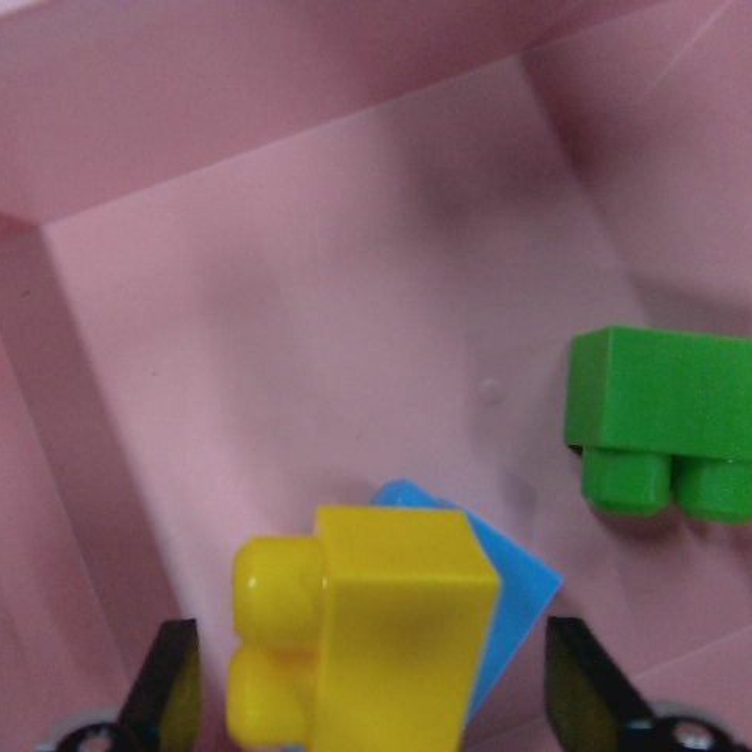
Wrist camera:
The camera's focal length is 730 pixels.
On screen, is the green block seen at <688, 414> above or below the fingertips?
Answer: above
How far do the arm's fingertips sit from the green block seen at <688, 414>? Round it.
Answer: 13 centimetres
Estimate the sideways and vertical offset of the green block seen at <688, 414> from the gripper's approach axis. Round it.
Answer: right 10 centimetres and up 4 centimetres
